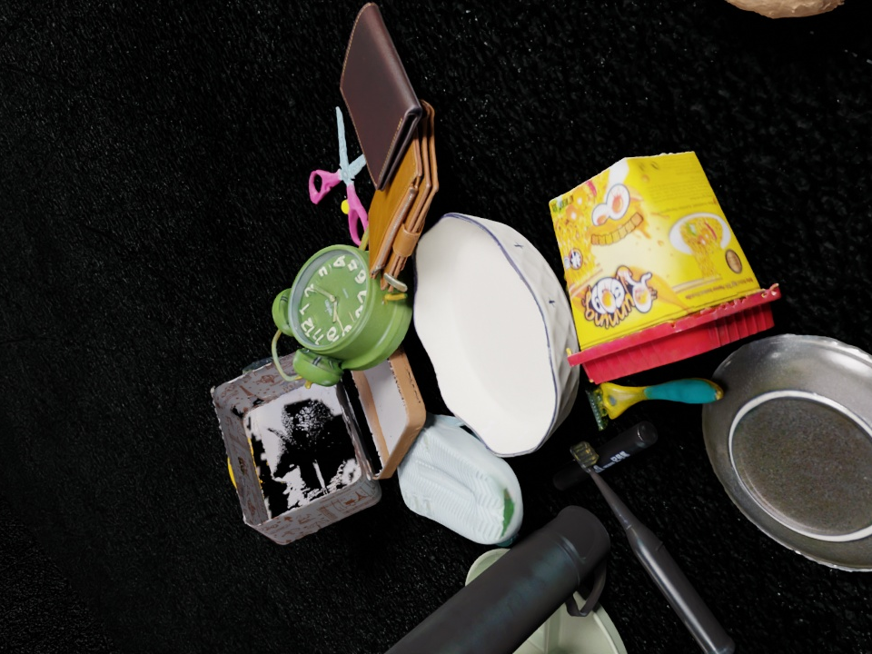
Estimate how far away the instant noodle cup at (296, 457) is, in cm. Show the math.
Endpoints: (230, 472), (351, 430)
True size ≈ 15.6 cm
Apparent size = √((351 − 230)² + (472 − 430)²) = 128 px
Focal length ≈ 830 px
Depth = focal length × true size / apparent size = 830 × 15.6 / 128 = 101.2 cm
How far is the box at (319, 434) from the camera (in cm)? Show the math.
Endpoints: (216, 418), (425, 418)
True size ≈ 21.8 cm
Apparent size = 425 − 216 = 209 px
Depth = focal length × true size / apparent size = 830 × 21.8 / 209 = 86.6 cm
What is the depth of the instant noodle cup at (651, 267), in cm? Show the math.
Endpoints: (568, 358), (780, 296)
True size ≈ 14.2 cm
Apparent size = √((780 − 568)² + (358 − 296)²) = 221 px
Depth = focal length × true size / apparent size = 830 × 14.2 / 221 = 53.3 cm
